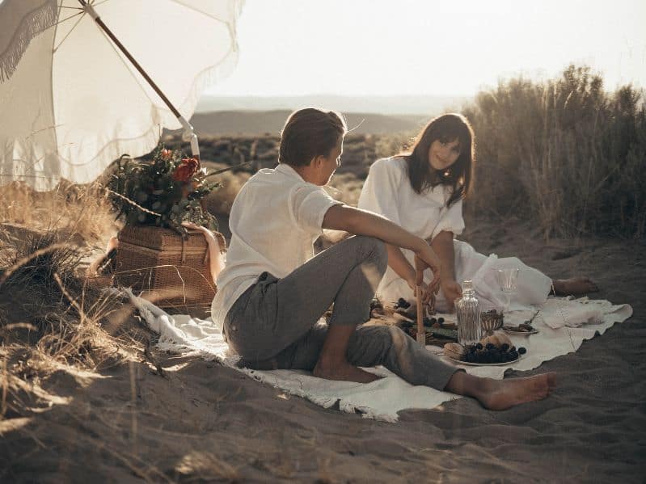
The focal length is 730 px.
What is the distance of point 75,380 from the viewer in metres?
2.51

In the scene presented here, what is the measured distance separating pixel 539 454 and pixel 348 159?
13351mm

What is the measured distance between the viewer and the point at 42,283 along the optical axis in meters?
3.86

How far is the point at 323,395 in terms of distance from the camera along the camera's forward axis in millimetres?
3061

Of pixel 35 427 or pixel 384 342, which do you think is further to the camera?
pixel 384 342

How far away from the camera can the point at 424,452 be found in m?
2.43

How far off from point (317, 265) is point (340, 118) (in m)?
0.69

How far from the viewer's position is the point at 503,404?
9.67 feet

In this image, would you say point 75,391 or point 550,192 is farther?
point 550,192

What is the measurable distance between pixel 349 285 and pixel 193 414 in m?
0.87

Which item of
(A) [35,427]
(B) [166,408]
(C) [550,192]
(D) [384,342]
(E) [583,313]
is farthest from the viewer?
(C) [550,192]

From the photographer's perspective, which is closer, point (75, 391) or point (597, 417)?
point (75, 391)

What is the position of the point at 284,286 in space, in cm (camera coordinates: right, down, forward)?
(-16, 18, 302)

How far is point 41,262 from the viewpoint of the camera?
3949 mm

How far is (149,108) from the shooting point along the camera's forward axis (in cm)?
518

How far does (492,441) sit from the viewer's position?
2629mm

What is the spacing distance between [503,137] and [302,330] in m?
5.58

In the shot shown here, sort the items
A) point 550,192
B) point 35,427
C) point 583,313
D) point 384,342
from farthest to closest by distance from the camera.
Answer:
point 550,192 → point 583,313 → point 384,342 → point 35,427

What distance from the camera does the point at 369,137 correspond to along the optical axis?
62.9 feet

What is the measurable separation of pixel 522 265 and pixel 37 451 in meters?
3.65

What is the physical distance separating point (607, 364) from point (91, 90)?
3.65 meters

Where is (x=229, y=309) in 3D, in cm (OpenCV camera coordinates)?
(-41, 29, 317)

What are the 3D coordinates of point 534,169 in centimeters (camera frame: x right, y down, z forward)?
(209, -72, 718)
